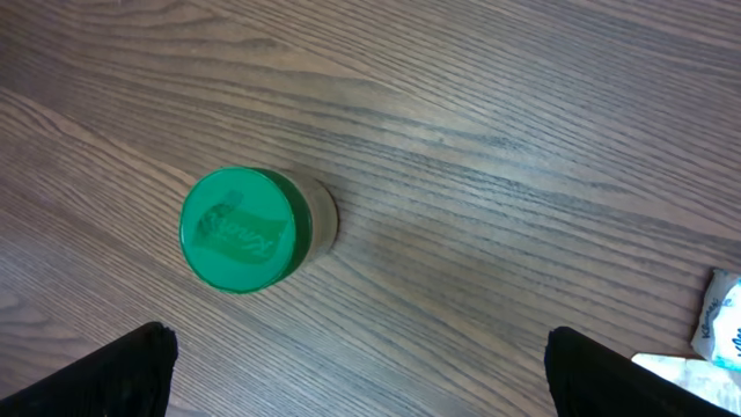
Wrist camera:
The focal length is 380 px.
the green lid width (real) ... 6.8 cm
